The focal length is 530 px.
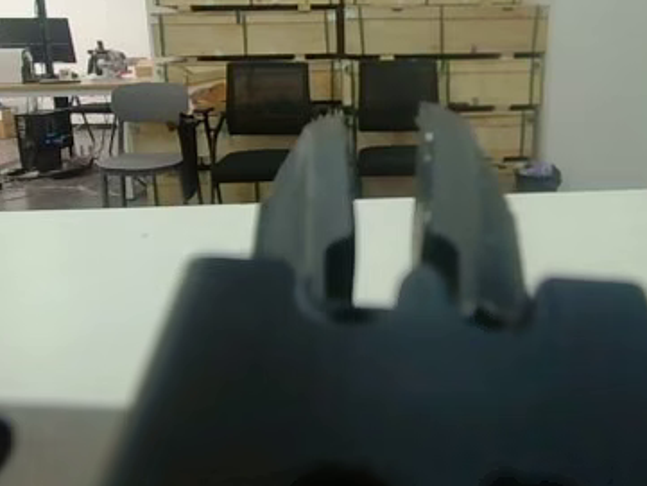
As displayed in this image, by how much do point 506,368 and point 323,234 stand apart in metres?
0.033

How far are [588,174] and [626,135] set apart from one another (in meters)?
0.255

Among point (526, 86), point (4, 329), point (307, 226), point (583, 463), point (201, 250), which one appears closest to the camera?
point (583, 463)

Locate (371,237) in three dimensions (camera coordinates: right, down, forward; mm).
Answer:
(53, -6, 582)

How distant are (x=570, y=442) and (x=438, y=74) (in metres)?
2.724

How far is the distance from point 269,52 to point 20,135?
220.8 centimetres

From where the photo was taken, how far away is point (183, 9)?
277.2cm

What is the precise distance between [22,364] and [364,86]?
94.29 inches

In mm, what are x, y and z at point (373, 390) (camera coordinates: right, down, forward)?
(5, 14, 54)

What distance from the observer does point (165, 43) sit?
284.0cm

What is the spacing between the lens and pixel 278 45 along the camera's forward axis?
9.057 feet

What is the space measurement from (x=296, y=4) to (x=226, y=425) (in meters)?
2.917

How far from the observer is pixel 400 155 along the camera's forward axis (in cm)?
243.5

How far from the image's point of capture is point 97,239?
617mm

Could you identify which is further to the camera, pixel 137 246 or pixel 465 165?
pixel 137 246

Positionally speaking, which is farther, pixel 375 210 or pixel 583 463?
pixel 375 210

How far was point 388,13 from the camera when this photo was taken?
2615 mm

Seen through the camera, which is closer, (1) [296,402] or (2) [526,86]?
(1) [296,402]

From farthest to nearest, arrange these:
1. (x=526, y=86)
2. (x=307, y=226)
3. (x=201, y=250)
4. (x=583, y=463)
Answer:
(x=526, y=86), (x=201, y=250), (x=307, y=226), (x=583, y=463)

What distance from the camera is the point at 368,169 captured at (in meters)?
2.420

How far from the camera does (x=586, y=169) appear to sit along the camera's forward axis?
2.459 meters

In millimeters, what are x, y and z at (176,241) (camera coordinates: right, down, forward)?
(-157, -4, 594)

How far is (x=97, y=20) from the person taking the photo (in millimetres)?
4464
